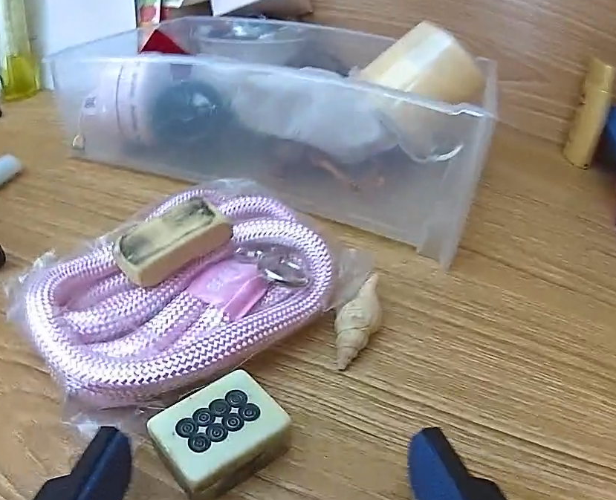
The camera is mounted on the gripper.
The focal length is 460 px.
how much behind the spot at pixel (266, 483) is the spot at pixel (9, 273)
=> By about 62 mm.
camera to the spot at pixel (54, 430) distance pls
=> 122 mm or so.
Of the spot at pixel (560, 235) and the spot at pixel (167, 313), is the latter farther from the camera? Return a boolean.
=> false
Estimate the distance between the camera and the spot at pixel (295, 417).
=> That's 139 mm.
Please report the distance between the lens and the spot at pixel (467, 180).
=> Depth: 187 mm.
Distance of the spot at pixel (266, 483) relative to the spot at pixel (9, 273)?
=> I get 153 mm.
